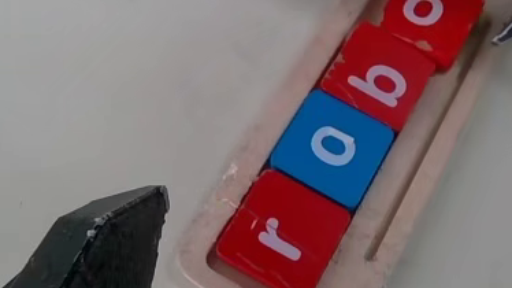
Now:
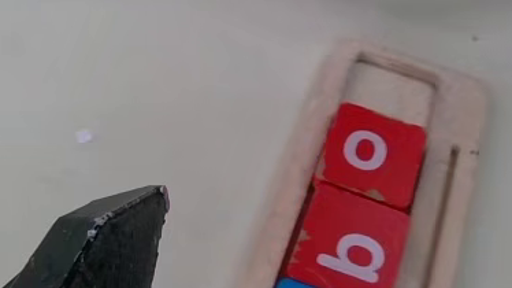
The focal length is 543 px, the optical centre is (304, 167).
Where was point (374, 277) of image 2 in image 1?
[393, 103]
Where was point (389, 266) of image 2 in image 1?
[408, 98]
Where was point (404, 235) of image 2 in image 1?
[427, 76]
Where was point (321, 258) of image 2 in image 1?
[351, 79]
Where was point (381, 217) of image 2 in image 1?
[411, 58]
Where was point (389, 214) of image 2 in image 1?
[419, 57]
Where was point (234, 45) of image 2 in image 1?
out of view
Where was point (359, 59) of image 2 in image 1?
out of view
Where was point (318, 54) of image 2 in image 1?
out of view
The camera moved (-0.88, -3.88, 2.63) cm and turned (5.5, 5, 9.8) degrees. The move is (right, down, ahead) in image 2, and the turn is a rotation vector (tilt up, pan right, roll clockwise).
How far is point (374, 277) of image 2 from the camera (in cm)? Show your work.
In image 1: (393, 103)
Lens distortion: small
Corrected for the turn = (393, 103) rotated by (-5.5, -5, -9.8) degrees = (337, 146)
Disparity in y = 146 - 277 = -131 px
Pixels from centre = 146 - 167 = -21 px
Depth = (focal length × move down - pixels from centre × move ahead) / disparity = (543 × (-3.88) - (-21) × 2.63) / (-131) = (-2106.84 - (-55.23)) / (-131) = -2051.61 / (-131) = 15.7 cm
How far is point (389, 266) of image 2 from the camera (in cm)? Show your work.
In image 1: (408, 98)
Lens distortion: small
Corrected for the turn = (408, 98) rotated by (-5.5, -5, -9.8) degrees = (351, 138)
Disparity in y = 138 - 266 = -128 px
Pixels from centre = 138 - 167 = -29 px
Depth = (focal length × move down - pixels from centre × move ahead) / disparity = (543 × (-3.88) - (-29) × 2.63) / (-128) = (-2106.84 - (-76.27)) / (-128) = -2030.57 / (-128) = 15.9 cm
